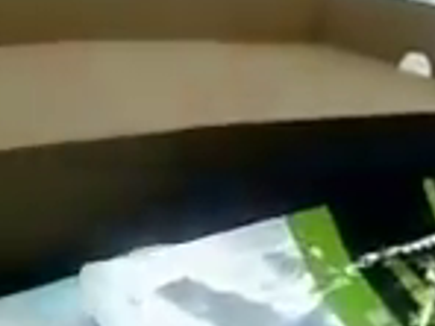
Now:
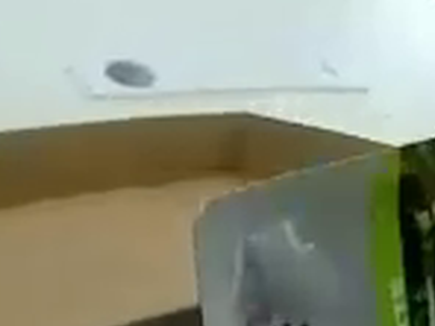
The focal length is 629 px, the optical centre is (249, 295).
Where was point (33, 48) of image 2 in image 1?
out of view
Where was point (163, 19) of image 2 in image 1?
out of view
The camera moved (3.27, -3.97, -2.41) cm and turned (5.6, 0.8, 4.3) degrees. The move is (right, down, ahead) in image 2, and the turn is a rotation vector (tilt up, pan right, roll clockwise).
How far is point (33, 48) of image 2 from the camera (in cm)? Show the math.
Match in image 1: out of view, so can't triangulate
Depth by eye ≈ 45.1 cm
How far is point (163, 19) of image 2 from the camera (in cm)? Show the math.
Match in image 1: out of view, so can't triangulate
Depth by eye ≈ 55.1 cm
